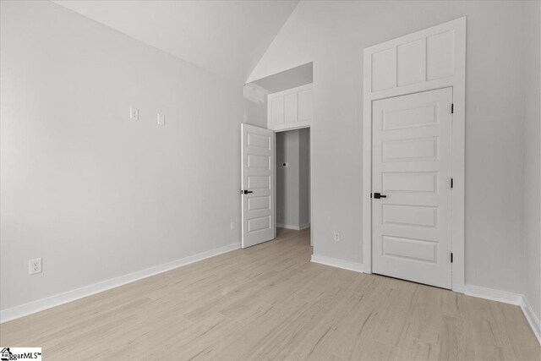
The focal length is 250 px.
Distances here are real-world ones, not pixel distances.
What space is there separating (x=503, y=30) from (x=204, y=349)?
3.67 m

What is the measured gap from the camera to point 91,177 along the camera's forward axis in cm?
263

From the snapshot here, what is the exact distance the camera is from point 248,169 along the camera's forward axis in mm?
4312

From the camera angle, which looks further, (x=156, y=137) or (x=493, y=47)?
(x=156, y=137)

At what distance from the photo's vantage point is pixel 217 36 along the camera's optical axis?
351 centimetres

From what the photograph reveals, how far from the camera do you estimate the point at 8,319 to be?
2123 mm

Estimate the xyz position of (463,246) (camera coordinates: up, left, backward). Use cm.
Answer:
(-65, -192, -252)

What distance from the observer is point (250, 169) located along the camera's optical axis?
4363 millimetres

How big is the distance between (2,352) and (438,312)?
3.28m

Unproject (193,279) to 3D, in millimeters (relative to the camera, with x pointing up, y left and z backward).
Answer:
(-1148, 888, -2953)

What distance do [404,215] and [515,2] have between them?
2.19 meters

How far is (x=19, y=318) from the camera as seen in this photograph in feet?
7.09

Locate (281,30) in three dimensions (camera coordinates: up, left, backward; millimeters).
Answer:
(2310, -176, -3928)

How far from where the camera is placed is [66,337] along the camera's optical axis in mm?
1881

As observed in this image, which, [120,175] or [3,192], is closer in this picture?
[3,192]

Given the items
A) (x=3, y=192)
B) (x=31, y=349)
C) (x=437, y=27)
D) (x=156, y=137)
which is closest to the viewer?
(x=31, y=349)

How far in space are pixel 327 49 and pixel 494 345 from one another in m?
3.44

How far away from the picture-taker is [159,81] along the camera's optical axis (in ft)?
10.5

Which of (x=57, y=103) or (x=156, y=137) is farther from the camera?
(x=156, y=137)

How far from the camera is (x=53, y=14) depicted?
93.4 inches

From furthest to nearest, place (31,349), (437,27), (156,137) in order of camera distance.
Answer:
(156,137) > (437,27) > (31,349)

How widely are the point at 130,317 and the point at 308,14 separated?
13.8ft

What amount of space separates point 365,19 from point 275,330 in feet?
11.7
